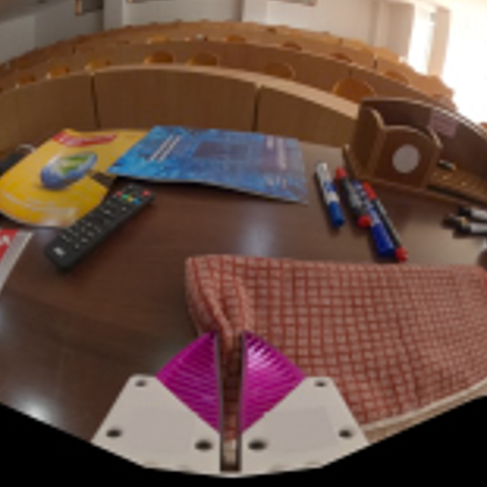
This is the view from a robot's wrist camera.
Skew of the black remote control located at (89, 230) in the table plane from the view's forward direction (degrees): 20
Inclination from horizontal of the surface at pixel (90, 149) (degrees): 3
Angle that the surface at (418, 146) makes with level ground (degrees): 87
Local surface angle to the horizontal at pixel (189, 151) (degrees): 2
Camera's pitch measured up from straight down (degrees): 45
